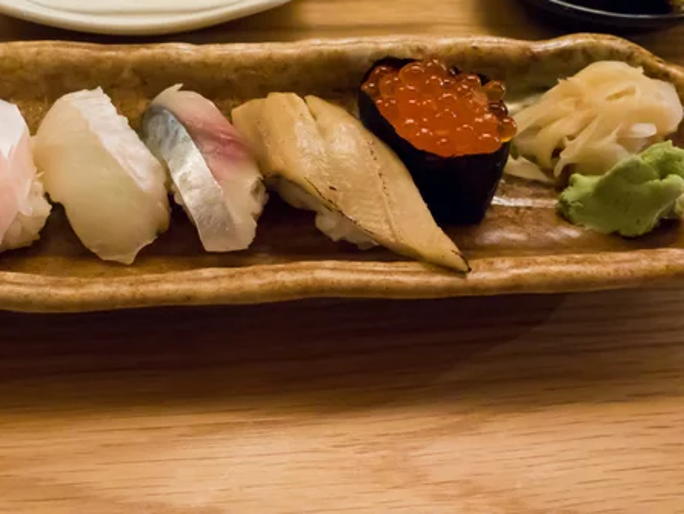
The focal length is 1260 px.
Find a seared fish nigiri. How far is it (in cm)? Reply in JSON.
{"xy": [343, 177], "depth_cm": 36.2}
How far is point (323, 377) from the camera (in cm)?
34.8
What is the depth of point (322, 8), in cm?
49.4
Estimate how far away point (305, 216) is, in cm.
38.4
